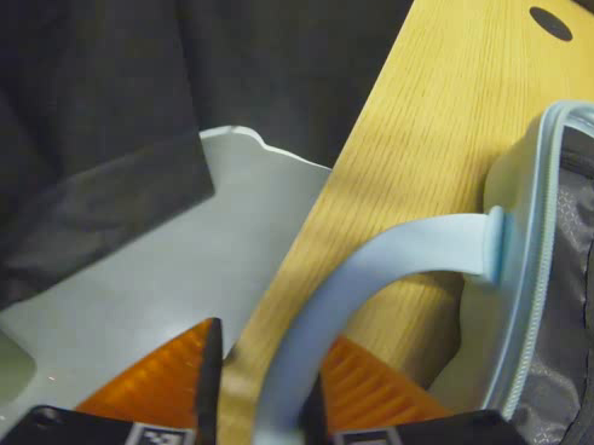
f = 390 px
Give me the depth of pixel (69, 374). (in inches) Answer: Approx. 24.4 in
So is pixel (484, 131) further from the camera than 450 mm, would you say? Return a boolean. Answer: False
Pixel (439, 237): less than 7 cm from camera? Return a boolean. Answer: False
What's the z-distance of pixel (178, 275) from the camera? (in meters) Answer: Approx. 0.734 m
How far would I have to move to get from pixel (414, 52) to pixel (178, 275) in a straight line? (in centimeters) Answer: Approx. 65.1 cm
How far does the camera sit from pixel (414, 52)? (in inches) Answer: Approx. 8.4 in
